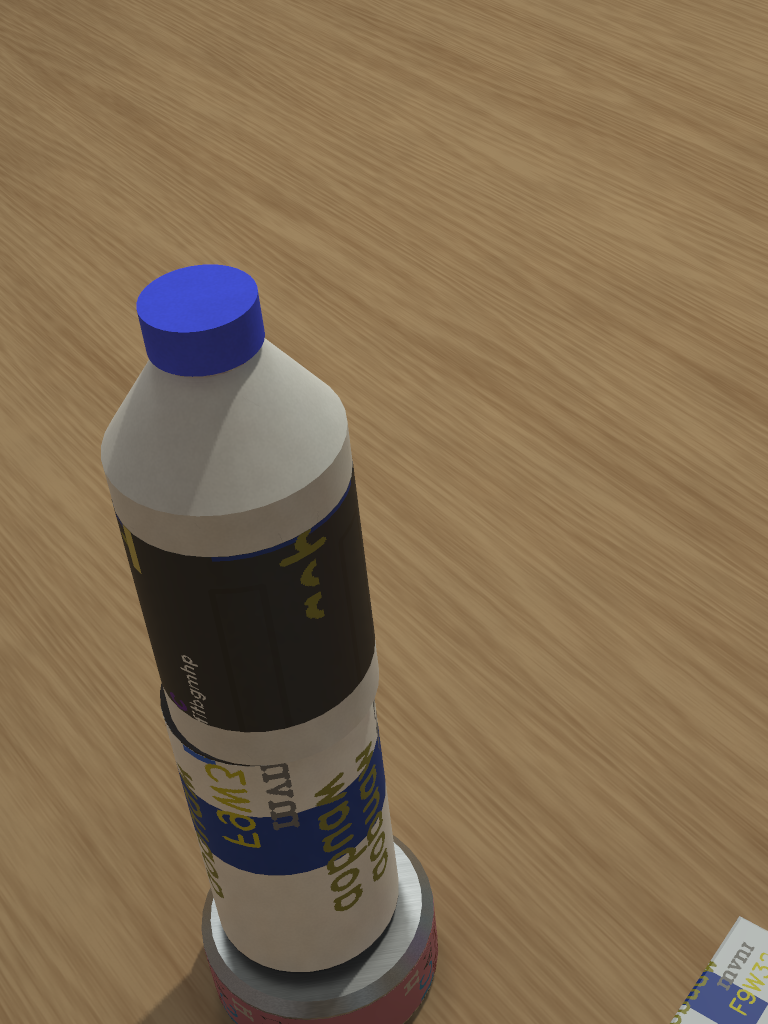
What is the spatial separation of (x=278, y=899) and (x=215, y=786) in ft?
0.19

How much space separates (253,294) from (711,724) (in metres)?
0.35

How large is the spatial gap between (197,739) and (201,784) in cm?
2.7

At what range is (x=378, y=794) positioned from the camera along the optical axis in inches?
18.96

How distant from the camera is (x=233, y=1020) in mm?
536

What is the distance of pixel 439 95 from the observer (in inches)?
42.99

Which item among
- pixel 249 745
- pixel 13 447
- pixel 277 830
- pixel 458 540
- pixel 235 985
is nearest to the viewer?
pixel 249 745

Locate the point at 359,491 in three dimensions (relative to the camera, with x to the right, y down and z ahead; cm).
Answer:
(-1.3, -1.1, 76.1)

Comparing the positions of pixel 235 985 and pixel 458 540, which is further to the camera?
pixel 458 540

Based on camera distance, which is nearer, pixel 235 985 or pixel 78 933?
pixel 235 985

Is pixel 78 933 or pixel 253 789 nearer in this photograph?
pixel 253 789

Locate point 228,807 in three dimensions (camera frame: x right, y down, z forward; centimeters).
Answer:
(-4.8, 9.1, 45.3)

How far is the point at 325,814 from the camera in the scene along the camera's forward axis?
0.46 m

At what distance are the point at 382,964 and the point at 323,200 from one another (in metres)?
0.60

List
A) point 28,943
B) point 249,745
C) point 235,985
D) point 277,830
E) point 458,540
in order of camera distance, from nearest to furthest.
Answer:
point 249,745 → point 277,830 → point 235,985 → point 28,943 → point 458,540

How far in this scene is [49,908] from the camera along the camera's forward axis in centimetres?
58.6

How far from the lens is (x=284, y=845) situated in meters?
0.46

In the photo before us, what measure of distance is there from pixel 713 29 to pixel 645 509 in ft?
1.84

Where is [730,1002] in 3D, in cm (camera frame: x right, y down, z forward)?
(7.1, 10.1, 30.3)

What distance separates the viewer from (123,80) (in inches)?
45.57

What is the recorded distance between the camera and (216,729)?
0.42 metres

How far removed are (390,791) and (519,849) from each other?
0.199 ft

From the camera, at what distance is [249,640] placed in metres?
0.40
